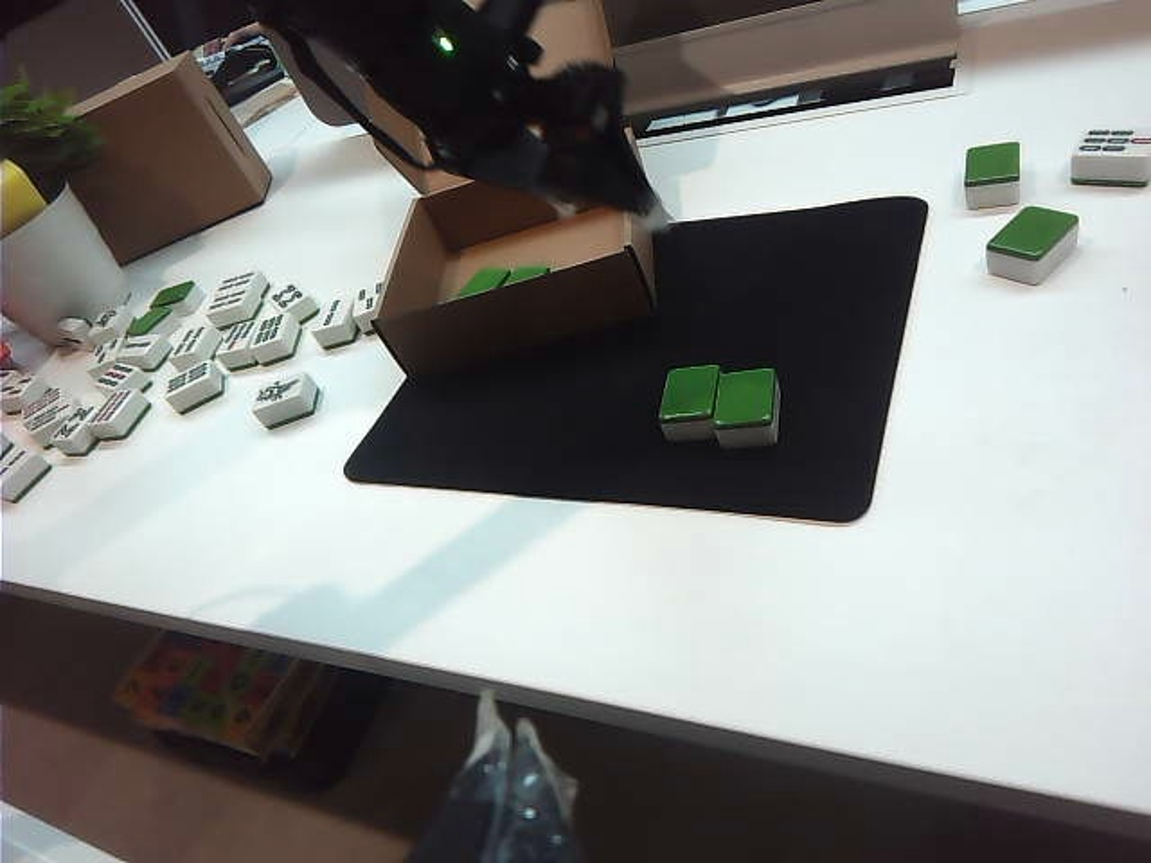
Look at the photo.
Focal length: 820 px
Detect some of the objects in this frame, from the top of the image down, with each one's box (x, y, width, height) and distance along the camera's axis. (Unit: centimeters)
- open brown cardboard box: [369, 0, 286, 378], 56.5 cm
- closed brown cardboard box: [72, 54, 200, 210], 99.6 cm
- green plant: [0, 77, 101, 124], 86.8 cm
- yellow object: [0, 160, 47, 77], 84.9 cm
- white plant pot: [0, 187, 128, 156], 88.9 cm
- black mat: [345, 198, 583, 323], 53.6 cm

